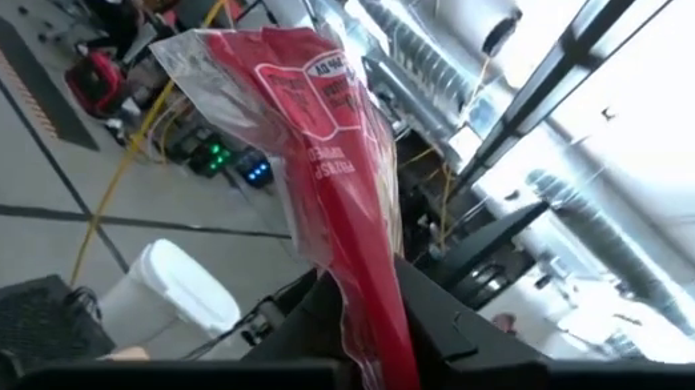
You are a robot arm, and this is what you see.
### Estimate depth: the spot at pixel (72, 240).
6.9 feet

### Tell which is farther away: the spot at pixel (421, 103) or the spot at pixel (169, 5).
the spot at pixel (421, 103)

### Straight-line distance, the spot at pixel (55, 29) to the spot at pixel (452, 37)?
12.6 feet

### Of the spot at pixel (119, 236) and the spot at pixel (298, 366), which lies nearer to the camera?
the spot at pixel (298, 366)

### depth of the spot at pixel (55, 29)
12.9 feet

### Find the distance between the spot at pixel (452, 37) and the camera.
14.6 feet

